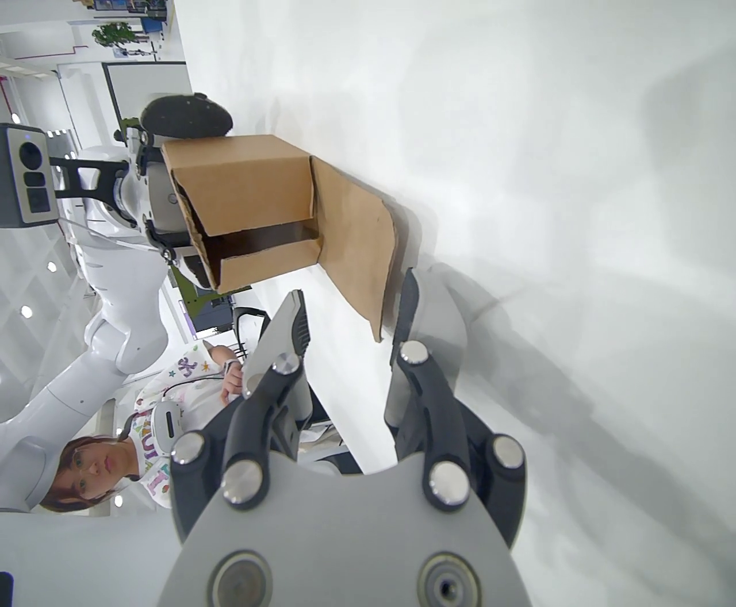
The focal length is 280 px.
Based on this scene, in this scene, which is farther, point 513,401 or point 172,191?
point 172,191

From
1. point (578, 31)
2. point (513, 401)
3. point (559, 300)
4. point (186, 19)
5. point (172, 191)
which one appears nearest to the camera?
point (578, 31)

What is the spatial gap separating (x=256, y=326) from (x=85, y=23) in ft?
16.381

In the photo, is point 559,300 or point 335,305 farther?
point 335,305

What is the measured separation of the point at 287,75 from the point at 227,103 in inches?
7.60

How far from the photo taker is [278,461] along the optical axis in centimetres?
6.2

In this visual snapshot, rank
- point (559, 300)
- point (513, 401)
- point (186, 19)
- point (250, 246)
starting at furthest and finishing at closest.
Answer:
1. point (186, 19)
2. point (250, 246)
3. point (513, 401)
4. point (559, 300)

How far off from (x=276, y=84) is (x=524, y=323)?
211mm

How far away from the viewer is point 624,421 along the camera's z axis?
0.064 meters

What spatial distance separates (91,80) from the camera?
3.790 m

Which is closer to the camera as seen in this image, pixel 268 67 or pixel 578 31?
pixel 578 31

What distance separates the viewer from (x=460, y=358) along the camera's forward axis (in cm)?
8.6

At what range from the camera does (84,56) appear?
11.490 feet

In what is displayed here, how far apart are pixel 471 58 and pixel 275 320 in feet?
0.331

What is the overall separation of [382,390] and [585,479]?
134mm

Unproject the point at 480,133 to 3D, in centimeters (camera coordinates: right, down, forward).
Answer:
(3.3, -4.3, 7.5)

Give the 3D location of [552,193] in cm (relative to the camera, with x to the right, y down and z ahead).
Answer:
(4.6, -2.3, 6.4)

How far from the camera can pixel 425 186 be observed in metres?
0.100

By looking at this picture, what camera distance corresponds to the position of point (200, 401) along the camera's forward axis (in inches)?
31.96

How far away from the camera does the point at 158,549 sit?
319 millimetres

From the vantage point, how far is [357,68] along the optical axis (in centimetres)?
11.1

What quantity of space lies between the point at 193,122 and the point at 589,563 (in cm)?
30.2

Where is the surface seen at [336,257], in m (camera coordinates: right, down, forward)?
(-0.017, -0.020, 0.178)
